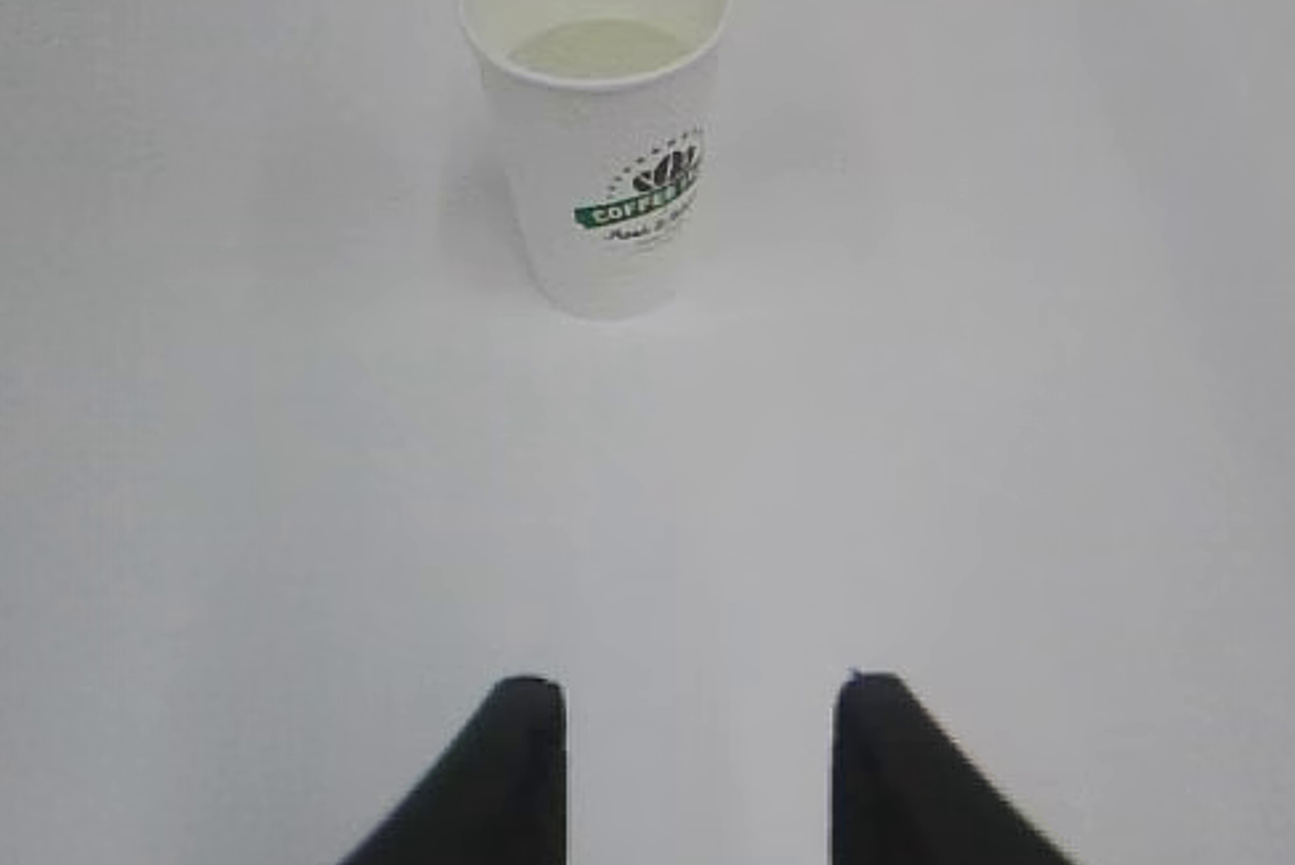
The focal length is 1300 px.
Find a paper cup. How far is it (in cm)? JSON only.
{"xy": [602, 113], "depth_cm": 39.4}
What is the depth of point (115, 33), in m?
0.586
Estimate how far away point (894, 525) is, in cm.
42.2
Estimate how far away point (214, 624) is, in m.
0.400
